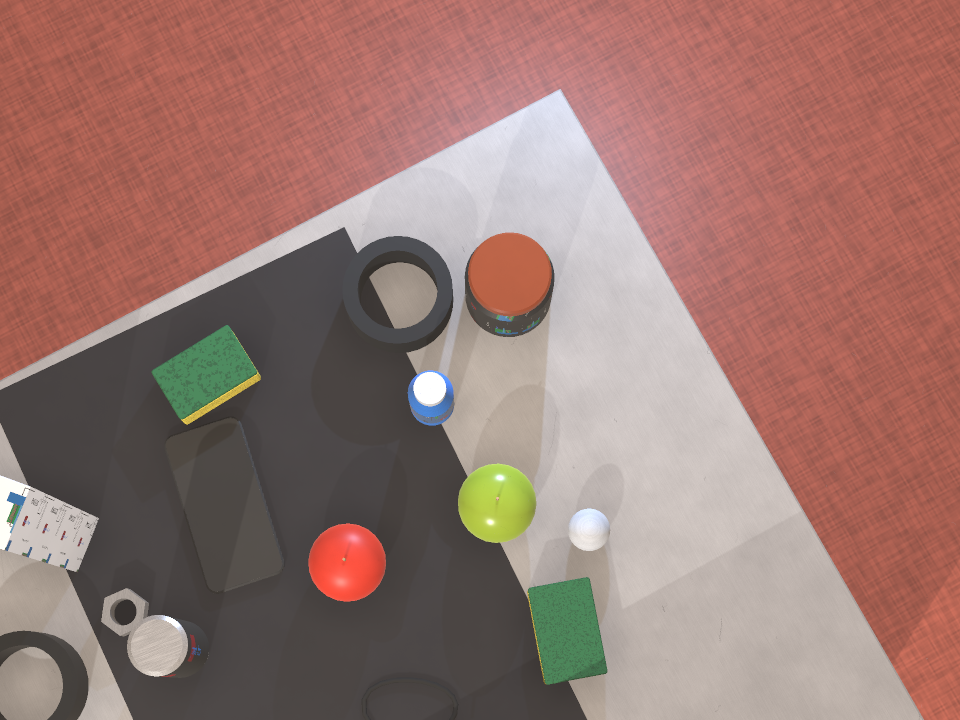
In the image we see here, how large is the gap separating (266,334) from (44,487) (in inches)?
10.13

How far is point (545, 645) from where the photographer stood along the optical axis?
5.452 feet

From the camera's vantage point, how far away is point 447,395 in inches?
65.51

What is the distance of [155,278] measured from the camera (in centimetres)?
256.9

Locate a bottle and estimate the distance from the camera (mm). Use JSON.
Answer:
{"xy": [431, 397], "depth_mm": 1646}

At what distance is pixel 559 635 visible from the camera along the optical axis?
1663mm

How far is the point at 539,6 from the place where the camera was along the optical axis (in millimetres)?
2644

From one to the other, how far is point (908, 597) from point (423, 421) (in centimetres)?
104.2

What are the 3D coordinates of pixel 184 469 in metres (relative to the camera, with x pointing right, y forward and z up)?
(-0.282, 1.716, -0.105)

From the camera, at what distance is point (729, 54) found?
2.631 metres

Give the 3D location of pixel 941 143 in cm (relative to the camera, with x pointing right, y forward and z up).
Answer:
(66.9, 260.6, 31.4)

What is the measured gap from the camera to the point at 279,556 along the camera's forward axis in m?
1.701

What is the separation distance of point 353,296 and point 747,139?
1.066 metres

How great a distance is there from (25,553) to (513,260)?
0.507 meters

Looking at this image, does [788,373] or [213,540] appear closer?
[213,540]

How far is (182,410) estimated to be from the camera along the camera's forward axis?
1.697 m

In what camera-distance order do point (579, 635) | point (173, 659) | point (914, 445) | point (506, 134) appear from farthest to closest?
point (914, 445), point (506, 134), point (579, 635), point (173, 659)

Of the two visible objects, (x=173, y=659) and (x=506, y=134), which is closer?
(x=173, y=659)

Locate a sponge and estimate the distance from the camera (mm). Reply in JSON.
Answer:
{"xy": [567, 631], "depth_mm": 1664}
